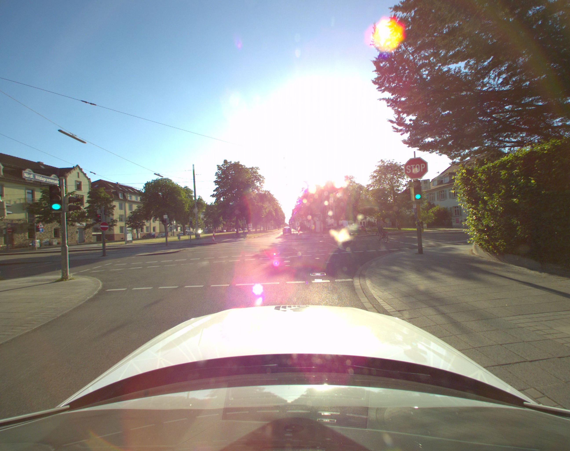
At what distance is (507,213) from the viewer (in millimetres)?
5779

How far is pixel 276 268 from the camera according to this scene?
8.02 meters

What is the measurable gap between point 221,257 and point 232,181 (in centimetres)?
3074

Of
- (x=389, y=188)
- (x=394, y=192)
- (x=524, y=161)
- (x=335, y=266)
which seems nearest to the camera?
(x=524, y=161)

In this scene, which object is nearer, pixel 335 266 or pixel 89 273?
pixel 335 266

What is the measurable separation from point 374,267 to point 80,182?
217 feet

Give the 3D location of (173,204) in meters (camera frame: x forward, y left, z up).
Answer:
(55.27, 30.01, 5.11)

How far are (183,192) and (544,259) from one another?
67.5 m

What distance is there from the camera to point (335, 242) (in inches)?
637

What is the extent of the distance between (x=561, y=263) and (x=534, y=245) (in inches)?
23.8

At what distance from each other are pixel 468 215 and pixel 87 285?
40.9 ft

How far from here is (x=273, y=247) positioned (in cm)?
1503

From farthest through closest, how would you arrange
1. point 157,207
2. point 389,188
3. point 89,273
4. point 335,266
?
point 157,207
point 389,188
point 89,273
point 335,266

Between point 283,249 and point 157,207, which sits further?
point 157,207

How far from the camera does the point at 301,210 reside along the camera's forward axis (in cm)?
4527

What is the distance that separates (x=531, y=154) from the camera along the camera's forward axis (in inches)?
189

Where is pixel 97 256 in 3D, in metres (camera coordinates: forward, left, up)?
(14.28, 12.84, -2.11)

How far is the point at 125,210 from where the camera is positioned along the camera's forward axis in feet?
202

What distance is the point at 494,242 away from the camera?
6255 mm

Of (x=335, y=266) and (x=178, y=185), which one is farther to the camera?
(x=178, y=185)

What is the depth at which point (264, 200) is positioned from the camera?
48.1 metres

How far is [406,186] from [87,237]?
222ft

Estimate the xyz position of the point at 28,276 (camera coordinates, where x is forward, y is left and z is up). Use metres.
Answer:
(9.07, 11.07, -2.17)
